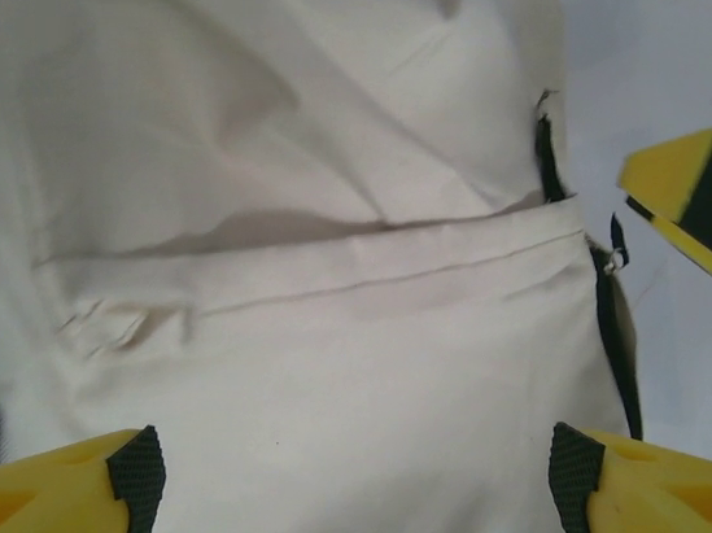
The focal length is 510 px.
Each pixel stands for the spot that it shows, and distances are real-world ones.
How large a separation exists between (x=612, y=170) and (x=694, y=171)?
0.891ft

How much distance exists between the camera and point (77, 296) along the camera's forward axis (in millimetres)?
154

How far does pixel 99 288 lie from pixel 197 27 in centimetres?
9.5

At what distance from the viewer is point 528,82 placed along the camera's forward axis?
0.877 feet

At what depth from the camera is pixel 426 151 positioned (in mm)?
221

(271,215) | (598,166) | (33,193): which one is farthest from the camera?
(598,166)

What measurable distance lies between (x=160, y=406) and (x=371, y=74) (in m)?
0.151

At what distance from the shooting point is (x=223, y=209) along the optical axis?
179mm

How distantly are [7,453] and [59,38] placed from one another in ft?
0.426

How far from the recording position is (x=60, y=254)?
15.0cm

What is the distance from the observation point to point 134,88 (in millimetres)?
163

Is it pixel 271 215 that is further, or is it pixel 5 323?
pixel 271 215

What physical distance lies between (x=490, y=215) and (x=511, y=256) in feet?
0.082

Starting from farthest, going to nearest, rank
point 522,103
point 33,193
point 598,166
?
point 598,166, point 522,103, point 33,193

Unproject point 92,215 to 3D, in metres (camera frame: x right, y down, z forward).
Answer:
(-0.081, -0.016, 0.155)

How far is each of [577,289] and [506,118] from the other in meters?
0.104

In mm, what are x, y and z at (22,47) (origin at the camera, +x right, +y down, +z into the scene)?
(-99, -65, 147)

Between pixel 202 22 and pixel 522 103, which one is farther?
pixel 522 103

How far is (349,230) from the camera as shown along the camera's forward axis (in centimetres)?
21.1

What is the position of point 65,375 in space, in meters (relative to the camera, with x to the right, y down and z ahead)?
(-0.094, 0.035, 0.163)

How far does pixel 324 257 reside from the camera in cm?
19.7

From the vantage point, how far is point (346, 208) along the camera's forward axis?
8.21 inches
